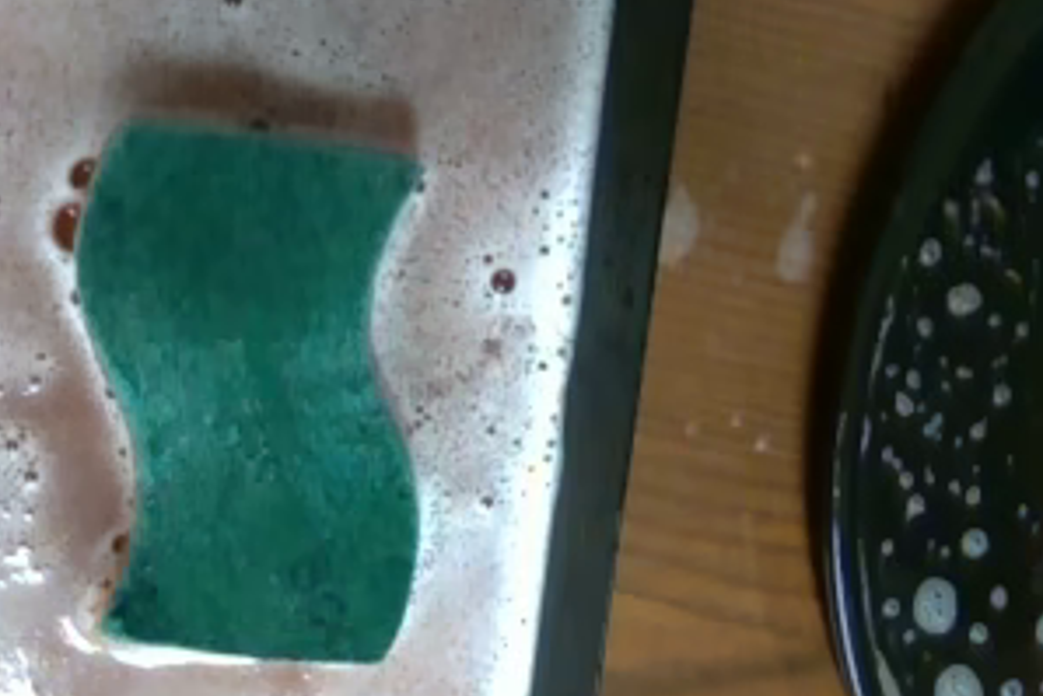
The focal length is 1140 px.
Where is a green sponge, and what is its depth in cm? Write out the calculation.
Location: (239, 218)
Edges: (248, 134), (248, 655)
Apparent size = 655 − 134 = 521 px
Physical size ≈ 11.2 cm
Depth = focal length × physical size / apparent size = 1140 × 11.2 / 521 = 24.5 cm
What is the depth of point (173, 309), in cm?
24.1
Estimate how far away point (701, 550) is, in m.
0.298
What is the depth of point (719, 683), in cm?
30.5
